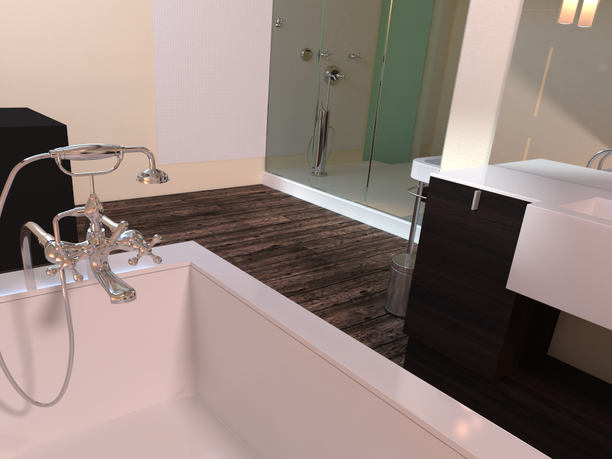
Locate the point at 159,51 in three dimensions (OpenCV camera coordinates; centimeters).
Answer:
(-112, -136, 424)

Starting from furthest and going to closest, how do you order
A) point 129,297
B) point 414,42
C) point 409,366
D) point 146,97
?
point 146,97, point 414,42, point 409,366, point 129,297

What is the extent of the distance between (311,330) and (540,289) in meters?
0.77

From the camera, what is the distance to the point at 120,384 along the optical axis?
56.3 inches

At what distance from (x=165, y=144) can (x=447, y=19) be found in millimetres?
2359

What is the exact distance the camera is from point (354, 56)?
13.4 feet

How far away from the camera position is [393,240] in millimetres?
3870

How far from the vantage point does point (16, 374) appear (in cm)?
127

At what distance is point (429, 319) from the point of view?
2.03m

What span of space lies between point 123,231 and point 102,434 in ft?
1.86

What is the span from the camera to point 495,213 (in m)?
1.73

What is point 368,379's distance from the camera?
1.01 m

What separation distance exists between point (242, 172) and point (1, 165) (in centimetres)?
248

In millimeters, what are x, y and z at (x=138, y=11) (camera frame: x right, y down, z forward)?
(-1228, -1597, 4063)

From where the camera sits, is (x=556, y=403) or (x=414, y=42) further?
(x=414, y=42)

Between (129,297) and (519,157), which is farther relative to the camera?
(519,157)

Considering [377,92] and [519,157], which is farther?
[377,92]

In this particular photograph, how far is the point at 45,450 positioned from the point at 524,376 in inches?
59.8

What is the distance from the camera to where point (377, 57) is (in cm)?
390

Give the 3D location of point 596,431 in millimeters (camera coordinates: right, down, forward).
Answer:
(883, 613, 1642)

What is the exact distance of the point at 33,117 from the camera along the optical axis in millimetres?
3091

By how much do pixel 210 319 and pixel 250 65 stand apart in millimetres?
3700

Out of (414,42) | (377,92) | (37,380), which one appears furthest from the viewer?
(377,92)
